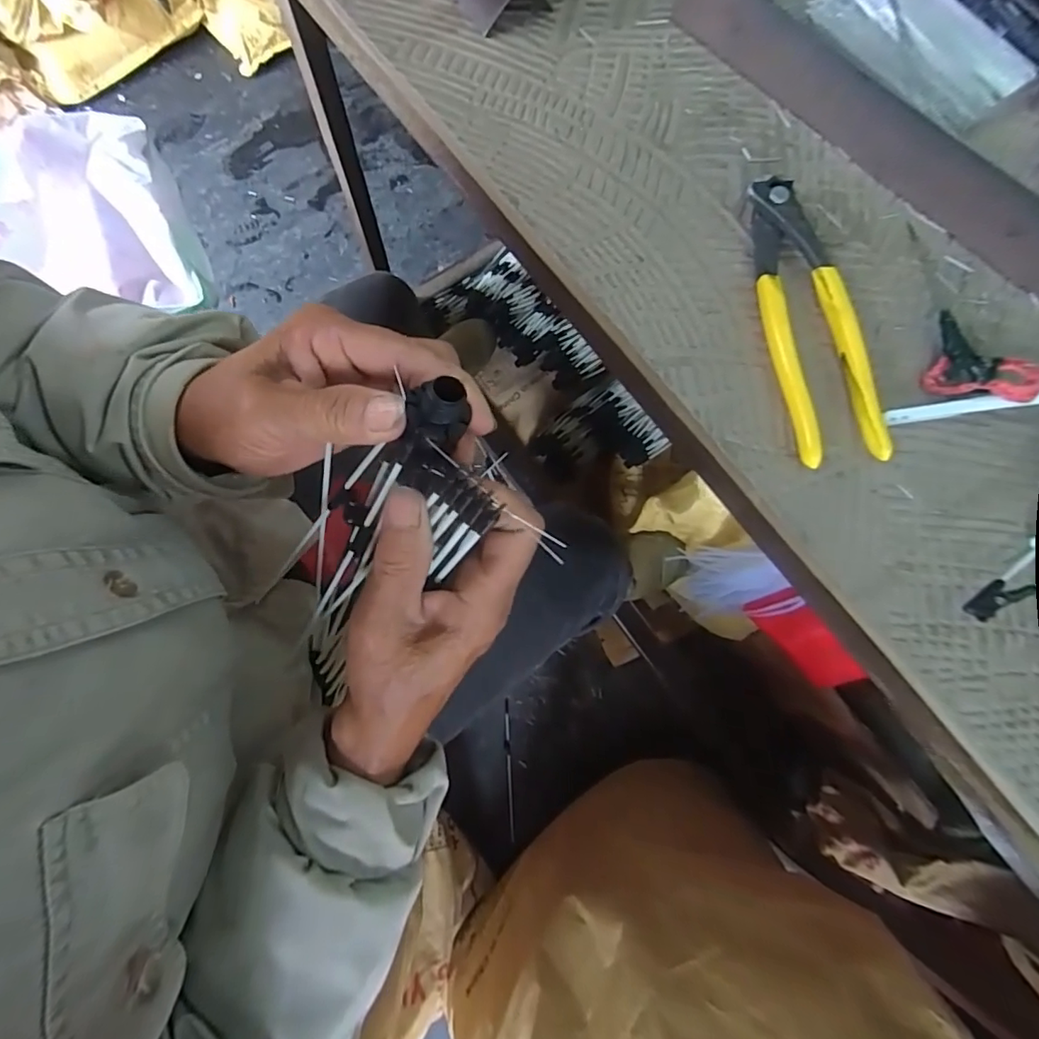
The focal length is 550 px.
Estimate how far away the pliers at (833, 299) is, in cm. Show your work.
Edges: (749, 187), (822, 459)
Real size across the view ≈ 15.1 cm
Size in pixels = sqrt((822 - 749)^2 + (459 - 187)^2) = 282 px
Depth = focal length * real size / size in pixels = 550 * 15.1 / 282 = 29.5 cm
